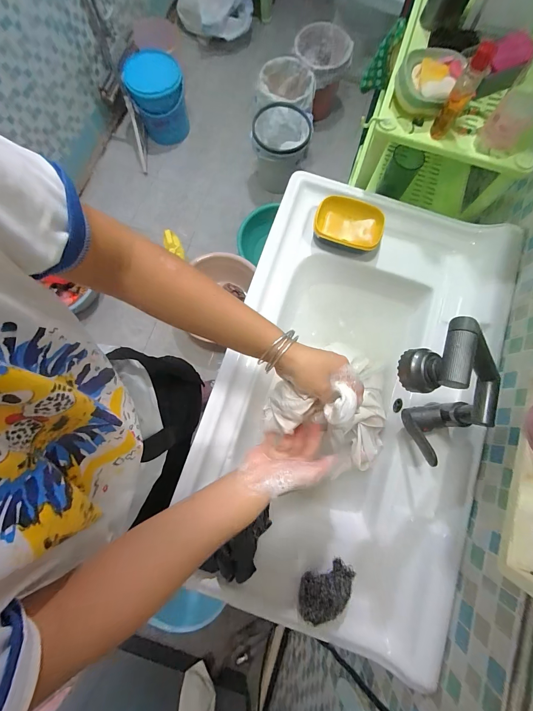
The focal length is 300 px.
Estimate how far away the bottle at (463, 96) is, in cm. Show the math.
Edge pixels: (493, 41), (434, 139)
Real size: about 18.5 cm
Apparent size = sqrt((493 - 434)^2 + (139 - 41)^2) = 114 px
Depth = focal length * real size / apparent size = 300 * 18.5 / 114 = 48.7 cm
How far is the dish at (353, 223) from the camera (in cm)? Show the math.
Edge pixels: (315, 214), (383, 232)
Real size: about 13.9 cm
Apparent size = sqrt((383 - 315)^2 + (232 - 214)^2) = 70 px
Depth = focal length * real size / apparent size = 300 * 13.9 / 70 = 59.6 cm
